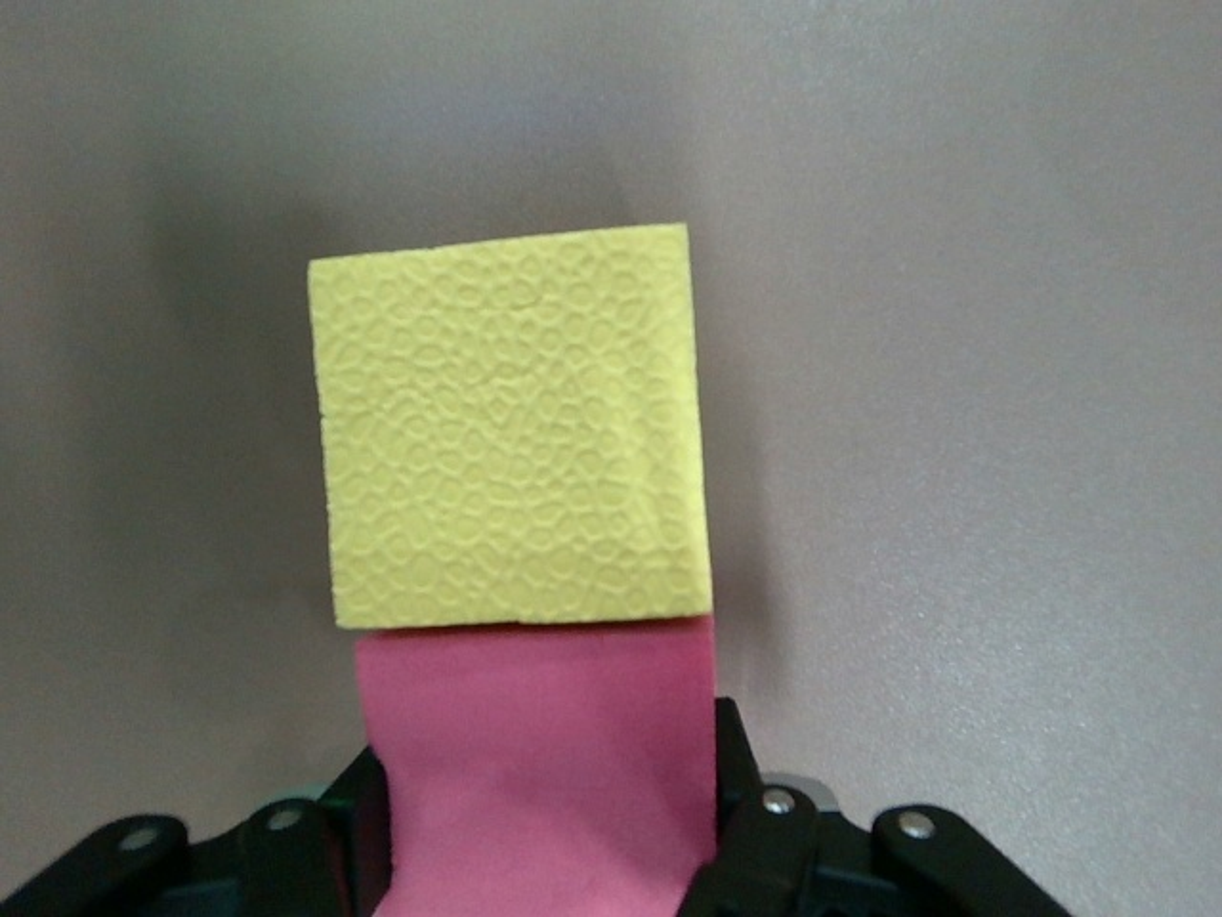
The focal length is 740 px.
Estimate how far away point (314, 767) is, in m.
0.18
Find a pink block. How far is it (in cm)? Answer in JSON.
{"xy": [548, 753], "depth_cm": 11.7}
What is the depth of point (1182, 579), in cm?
15.7
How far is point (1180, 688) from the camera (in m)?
0.16
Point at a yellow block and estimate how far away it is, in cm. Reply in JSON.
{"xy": [506, 383], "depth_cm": 11.5}
